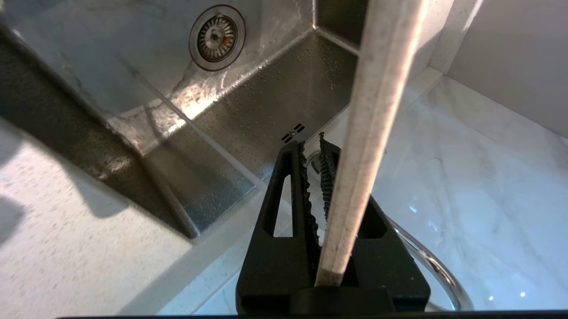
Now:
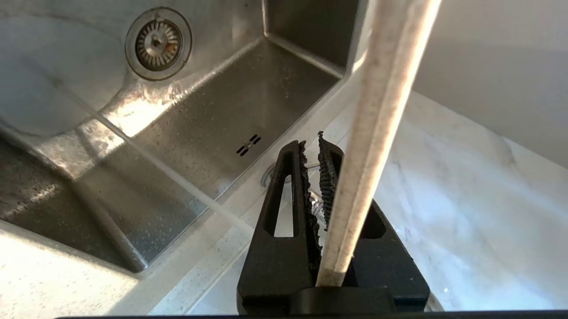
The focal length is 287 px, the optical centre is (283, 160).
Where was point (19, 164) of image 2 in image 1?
[104, 140]
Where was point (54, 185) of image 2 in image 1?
[129, 159]
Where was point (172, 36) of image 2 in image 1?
[229, 30]
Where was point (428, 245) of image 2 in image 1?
[465, 241]
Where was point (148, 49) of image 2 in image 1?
[207, 42]
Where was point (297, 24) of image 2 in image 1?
[345, 17]
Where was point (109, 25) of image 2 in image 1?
[177, 22]
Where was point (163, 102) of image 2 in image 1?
[218, 90]
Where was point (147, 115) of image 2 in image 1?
[204, 102]
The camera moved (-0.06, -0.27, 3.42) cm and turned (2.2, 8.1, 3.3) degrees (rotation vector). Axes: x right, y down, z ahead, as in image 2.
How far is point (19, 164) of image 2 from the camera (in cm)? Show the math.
Match in image 1: (104, 140)
Lens distortion: small
With the camera's turn undone = (104, 140) rotated by (-2.2, -8.1, -3.3) degrees = (41, 162)
Disparity in x = 41 − 19 = 22 px
Pixels from centre = 41 − 283 = -242 px
Depth = (focal length × move right − pixels from centre × move ahead) ÷ disparity = (287 × (-0.06) − (-242) × 3.42) ÷ 22 = (-17.22 − (-827.64)) ÷ 22 = 810.42 ÷ 22 = 36.8 cm
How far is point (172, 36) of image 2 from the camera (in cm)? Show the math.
Match in image 1: (229, 30)
Lens distortion: small
With the camera's turn undone = (229, 30) rotated by (-2.2, -8.1, -3.3) degrees = (179, 43)
Disparity in x = 179 − 172 = 7 px, too small to triangulate
Depth ≈ 45.8 cm
